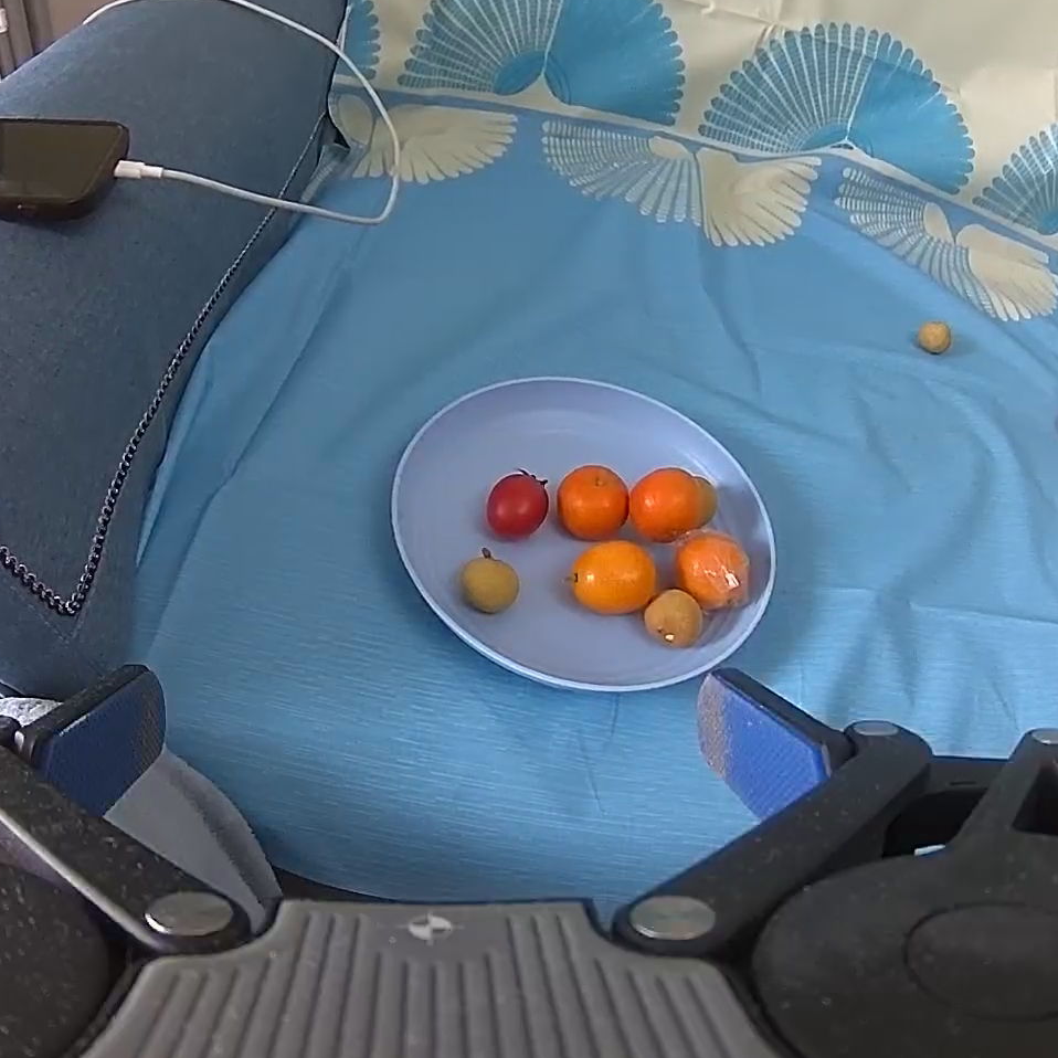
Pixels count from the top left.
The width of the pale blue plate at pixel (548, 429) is 19.4 cm.
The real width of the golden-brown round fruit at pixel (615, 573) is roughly 4.1 cm.
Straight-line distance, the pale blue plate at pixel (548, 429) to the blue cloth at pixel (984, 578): 28.4 cm.
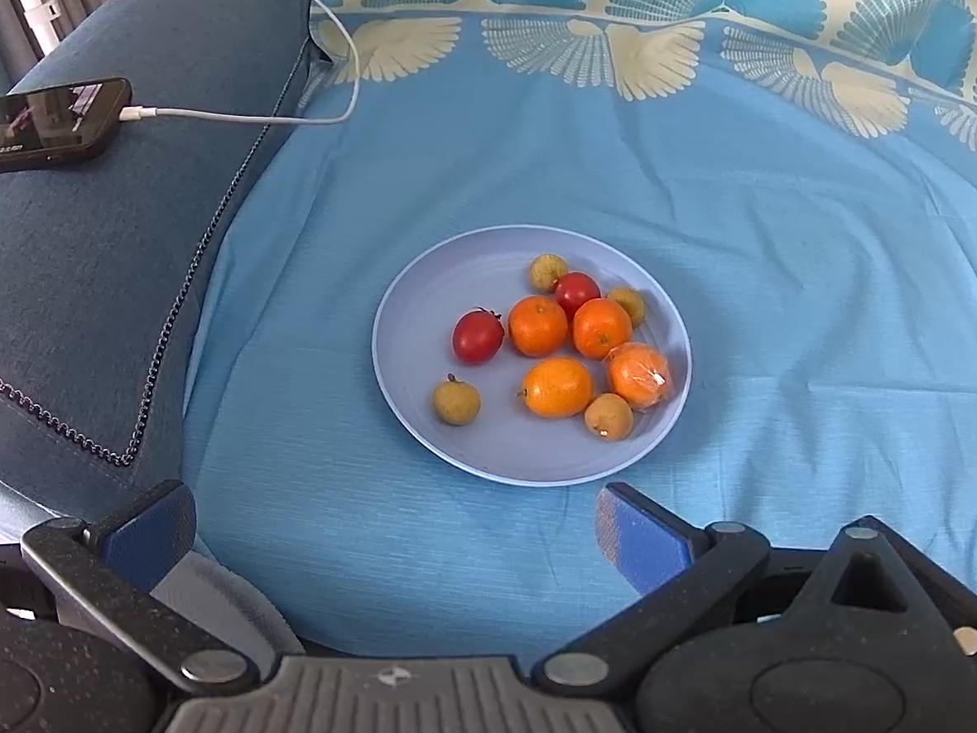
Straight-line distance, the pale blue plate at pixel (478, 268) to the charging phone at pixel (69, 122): 28.5 cm.
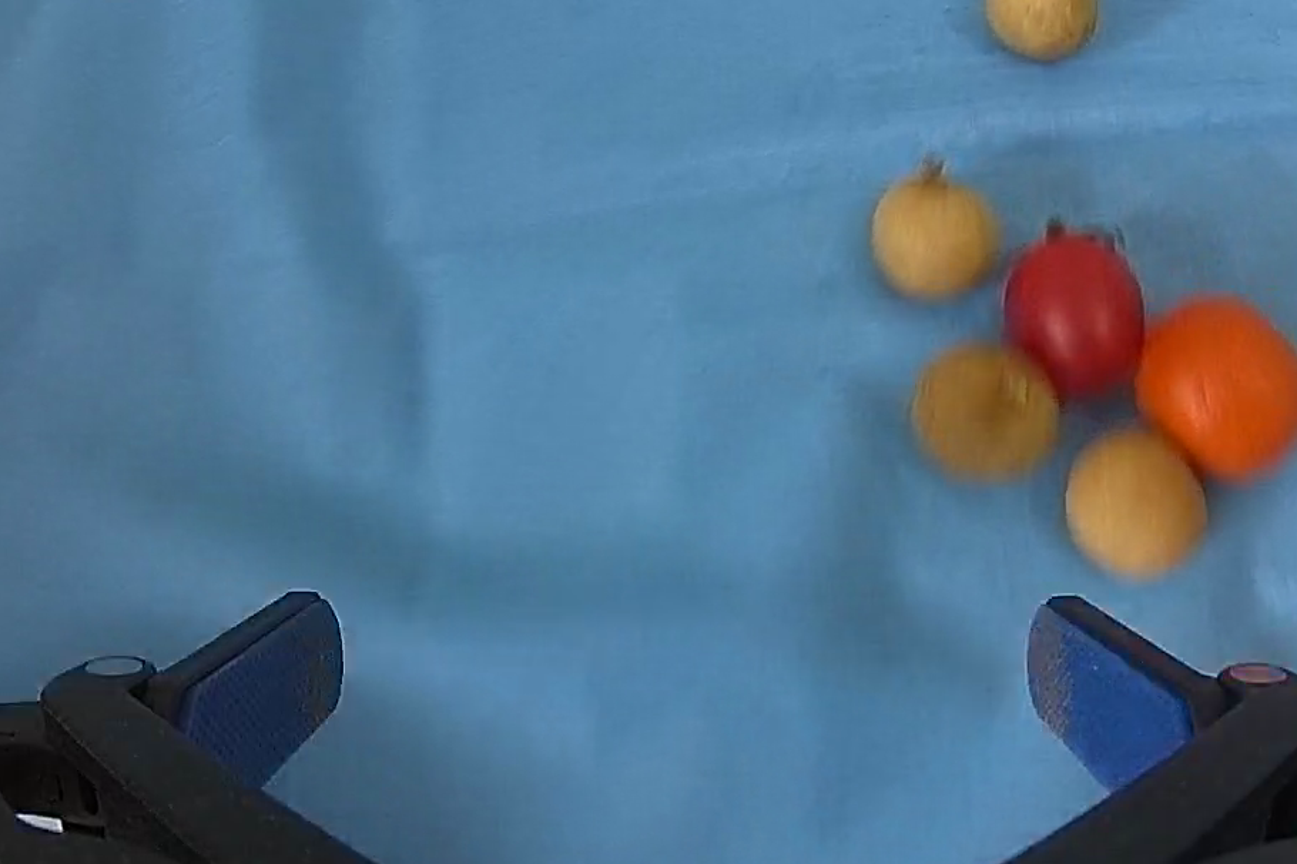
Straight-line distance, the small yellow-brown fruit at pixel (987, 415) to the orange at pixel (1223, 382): 4.6 cm.
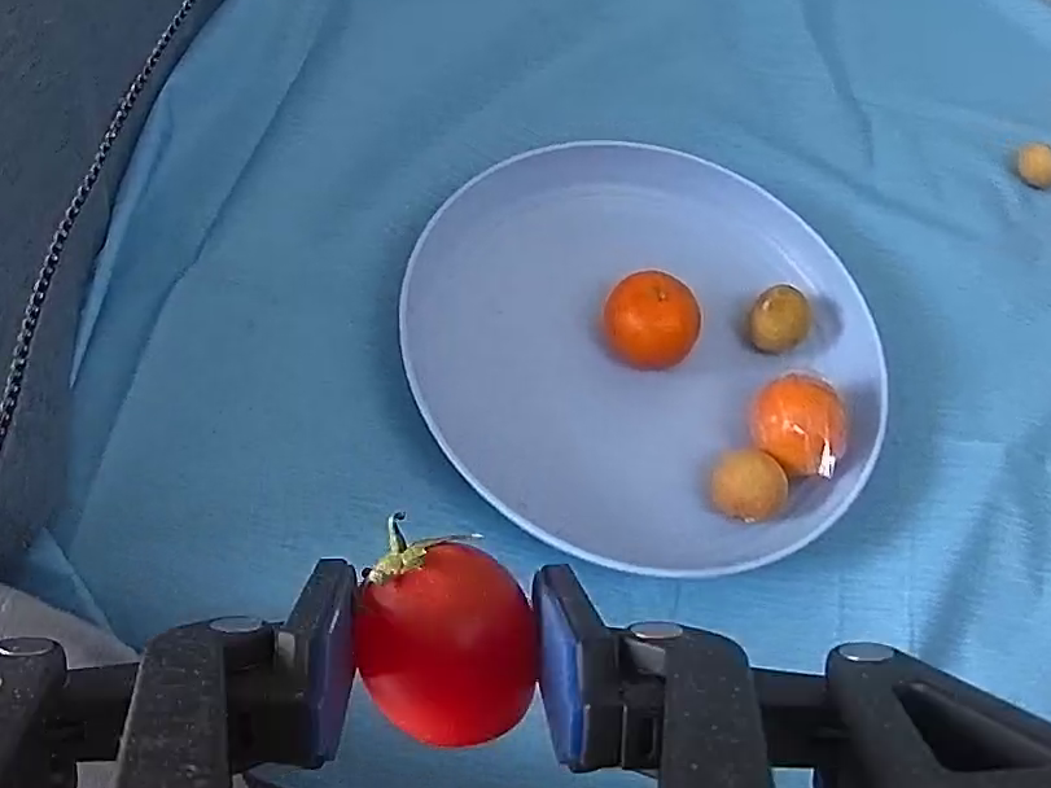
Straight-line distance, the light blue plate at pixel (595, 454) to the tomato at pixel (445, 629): 22.7 cm.
